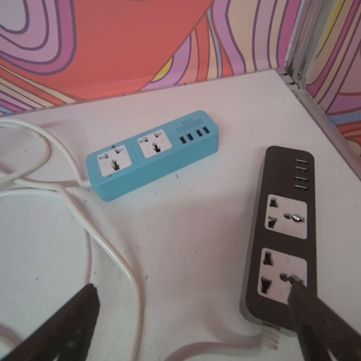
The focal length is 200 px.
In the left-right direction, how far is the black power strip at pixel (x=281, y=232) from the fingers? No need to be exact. Right by 81 millimetres
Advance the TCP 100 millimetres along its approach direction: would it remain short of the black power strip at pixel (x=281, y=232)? No
